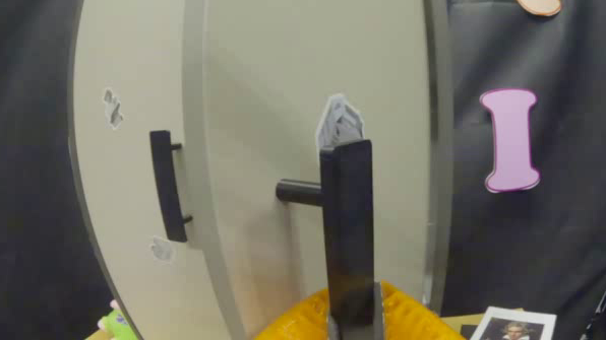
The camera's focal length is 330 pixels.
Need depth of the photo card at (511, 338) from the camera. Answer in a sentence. In camera coordinates, the photo card at (511, 338) has a depth of 46.6 centimeters.
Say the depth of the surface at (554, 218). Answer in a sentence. Measured from the camera, the surface at (554, 218) is 73.0 centimeters away.
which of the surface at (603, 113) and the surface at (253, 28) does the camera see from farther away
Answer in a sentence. Ranking the surface at (603, 113) and the surface at (253, 28) by depth, the farther comes out as the surface at (603, 113).
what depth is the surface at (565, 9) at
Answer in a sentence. From the viewpoint of this photo, the surface at (565, 9) is 61.3 centimeters away.
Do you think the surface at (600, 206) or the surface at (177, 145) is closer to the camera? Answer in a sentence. Depth-wise, of the surface at (600, 206) and the surface at (177, 145), the nearer is the surface at (177, 145).
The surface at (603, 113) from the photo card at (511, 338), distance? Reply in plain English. Straight-line distance, the surface at (603, 113) to the photo card at (511, 338): 76.0 centimeters.
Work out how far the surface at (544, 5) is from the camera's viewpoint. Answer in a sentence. In camera coordinates, the surface at (544, 5) has a depth of 63.2 centimeters.
